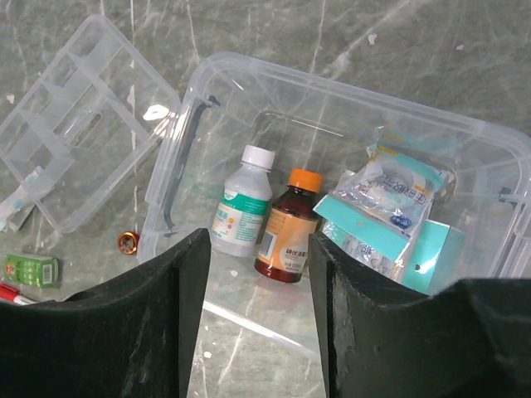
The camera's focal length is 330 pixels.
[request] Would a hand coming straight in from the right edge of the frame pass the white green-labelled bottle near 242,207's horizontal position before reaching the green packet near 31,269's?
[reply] yes
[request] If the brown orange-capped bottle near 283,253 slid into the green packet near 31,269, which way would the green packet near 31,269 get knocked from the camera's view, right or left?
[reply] left
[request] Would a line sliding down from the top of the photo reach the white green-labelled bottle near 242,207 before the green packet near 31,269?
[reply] yes
